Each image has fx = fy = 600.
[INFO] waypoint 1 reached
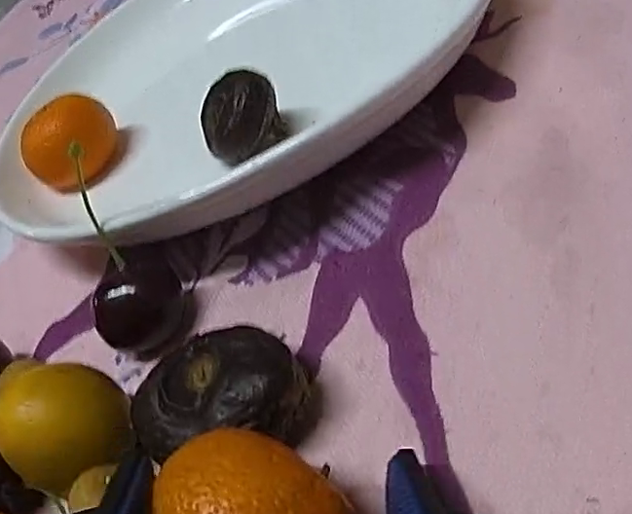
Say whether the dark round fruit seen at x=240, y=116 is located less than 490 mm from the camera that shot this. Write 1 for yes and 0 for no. 1
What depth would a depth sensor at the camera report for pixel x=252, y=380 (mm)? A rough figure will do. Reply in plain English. Roughly 134 mm.
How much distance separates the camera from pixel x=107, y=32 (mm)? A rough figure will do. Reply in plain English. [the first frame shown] 339 mm from the camera.
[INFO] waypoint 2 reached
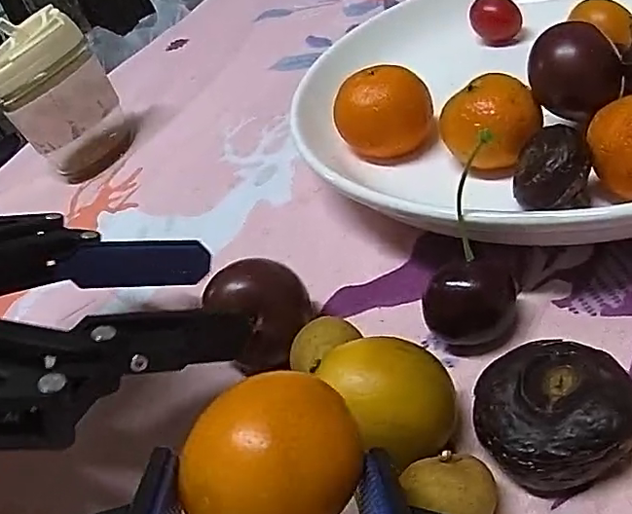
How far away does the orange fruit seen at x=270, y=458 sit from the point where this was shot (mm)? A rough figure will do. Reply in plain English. I'd say 105 mm.
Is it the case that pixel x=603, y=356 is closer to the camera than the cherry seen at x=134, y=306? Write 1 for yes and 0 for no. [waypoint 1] 1
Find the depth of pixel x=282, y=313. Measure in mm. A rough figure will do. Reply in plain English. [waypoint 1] It's 173 mm away.
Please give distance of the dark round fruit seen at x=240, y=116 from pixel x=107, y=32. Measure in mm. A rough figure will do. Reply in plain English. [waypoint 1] Best guess: 198 mm.
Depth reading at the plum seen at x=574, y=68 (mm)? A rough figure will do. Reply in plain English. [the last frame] Estimated at 202 mm.
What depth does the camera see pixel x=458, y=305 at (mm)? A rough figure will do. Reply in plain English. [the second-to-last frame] Maybe 150 mm.
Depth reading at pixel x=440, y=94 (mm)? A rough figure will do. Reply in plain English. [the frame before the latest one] Depth: 207 mm.
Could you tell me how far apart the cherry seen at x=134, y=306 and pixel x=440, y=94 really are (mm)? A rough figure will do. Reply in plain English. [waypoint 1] Close to 127 mm.
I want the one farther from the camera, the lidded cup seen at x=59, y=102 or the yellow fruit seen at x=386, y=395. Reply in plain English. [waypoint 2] The lidded cup is further.
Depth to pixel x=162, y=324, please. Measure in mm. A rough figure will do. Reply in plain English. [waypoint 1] Somewhere near 176 mm.
